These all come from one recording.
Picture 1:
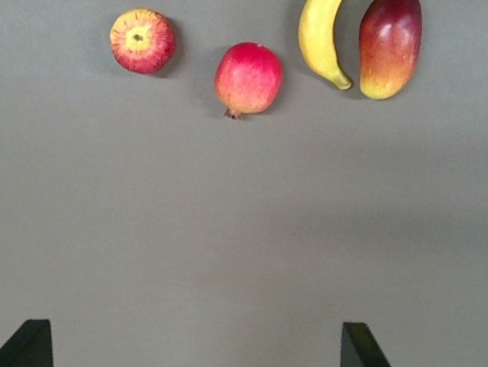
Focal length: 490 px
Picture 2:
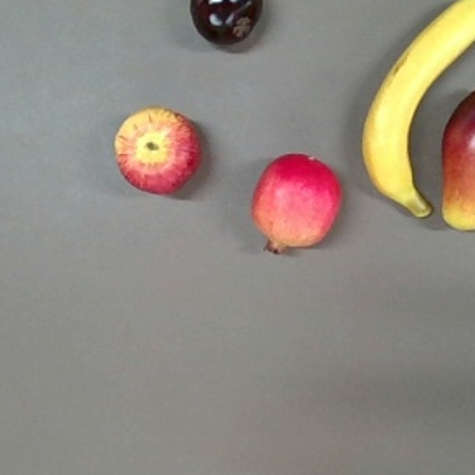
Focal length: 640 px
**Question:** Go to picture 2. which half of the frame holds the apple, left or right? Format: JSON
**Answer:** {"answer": "left"}

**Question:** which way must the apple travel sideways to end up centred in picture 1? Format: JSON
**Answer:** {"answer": "right"}

